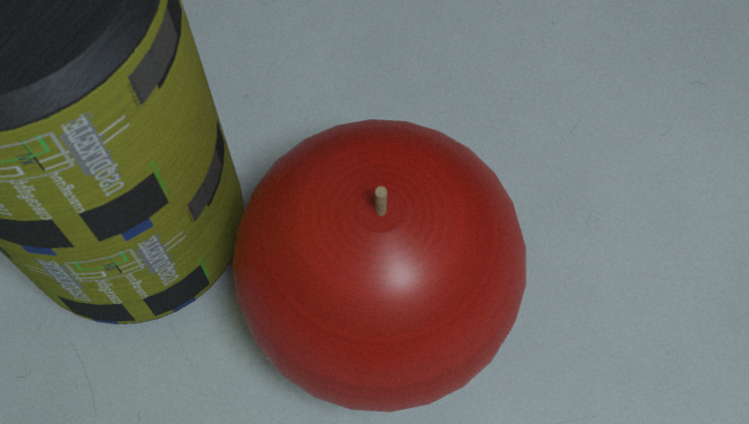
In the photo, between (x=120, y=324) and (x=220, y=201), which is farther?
(x=120, y=324)

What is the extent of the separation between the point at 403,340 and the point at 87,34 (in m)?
0.093

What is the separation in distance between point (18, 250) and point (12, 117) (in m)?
0.063

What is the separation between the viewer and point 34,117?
0.514 feet

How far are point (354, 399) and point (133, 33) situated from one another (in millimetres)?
100

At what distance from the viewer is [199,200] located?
224 mm

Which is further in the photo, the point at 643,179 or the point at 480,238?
the point at 643,179

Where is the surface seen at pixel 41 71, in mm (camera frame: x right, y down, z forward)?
(-57, -24, 156)

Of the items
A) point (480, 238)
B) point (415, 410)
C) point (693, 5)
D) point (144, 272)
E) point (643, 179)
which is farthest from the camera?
point (693, 5)

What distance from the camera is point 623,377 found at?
0.259 meters

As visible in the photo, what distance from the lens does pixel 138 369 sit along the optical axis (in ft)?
0.851

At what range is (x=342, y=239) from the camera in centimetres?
20.2

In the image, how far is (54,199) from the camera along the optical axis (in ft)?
0.599

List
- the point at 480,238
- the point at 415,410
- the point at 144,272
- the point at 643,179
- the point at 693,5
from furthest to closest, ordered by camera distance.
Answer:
the point at 693,5 → the point at 643,179 → the point at 415,410 → the point at 144,272 → the point at 480,238

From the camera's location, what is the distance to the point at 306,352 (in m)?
0.208

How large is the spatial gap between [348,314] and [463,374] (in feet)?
0.114

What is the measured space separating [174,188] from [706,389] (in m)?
0.157

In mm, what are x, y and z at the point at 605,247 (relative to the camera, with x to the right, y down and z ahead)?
(69, 11, 274)

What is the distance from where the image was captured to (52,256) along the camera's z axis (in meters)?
0.210

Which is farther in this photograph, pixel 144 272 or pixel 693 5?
pixel 693 5

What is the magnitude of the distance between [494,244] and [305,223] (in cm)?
4.4

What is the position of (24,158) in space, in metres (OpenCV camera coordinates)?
(-0.064, -0.010, 0.166)

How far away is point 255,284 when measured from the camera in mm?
213
